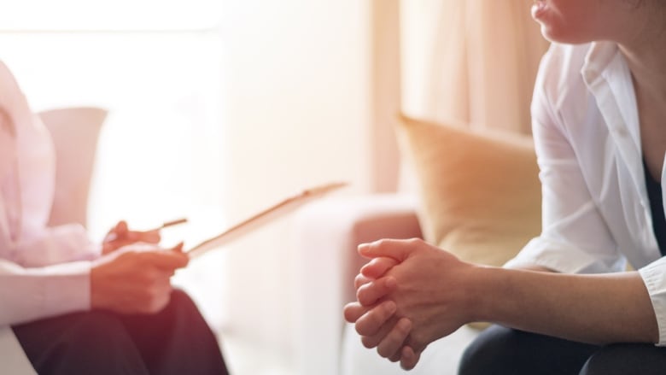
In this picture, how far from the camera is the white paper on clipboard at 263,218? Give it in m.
Approximately 2.159m
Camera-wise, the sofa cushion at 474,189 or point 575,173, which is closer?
Point 575,173
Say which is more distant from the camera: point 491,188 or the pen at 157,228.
Point 491,188
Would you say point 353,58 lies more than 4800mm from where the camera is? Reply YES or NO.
NO
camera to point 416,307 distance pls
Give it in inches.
Approximately 79.1in
